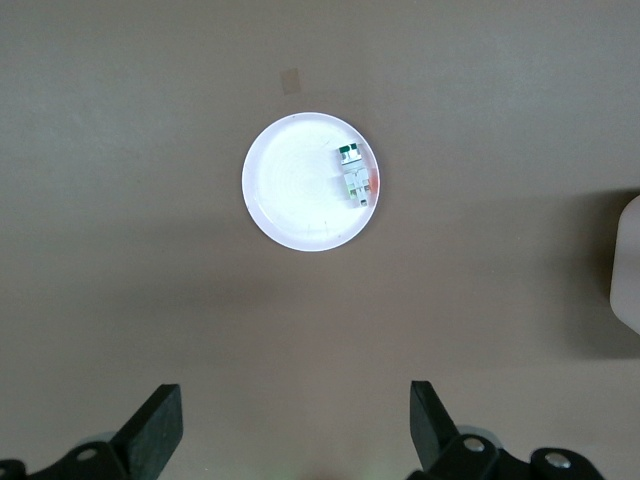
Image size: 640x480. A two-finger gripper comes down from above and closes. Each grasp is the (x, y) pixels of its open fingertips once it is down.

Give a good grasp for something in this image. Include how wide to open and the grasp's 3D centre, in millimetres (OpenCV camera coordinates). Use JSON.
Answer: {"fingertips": [[337, 179], [373, 170]], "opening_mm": 50, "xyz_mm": [43, -93, 519]}

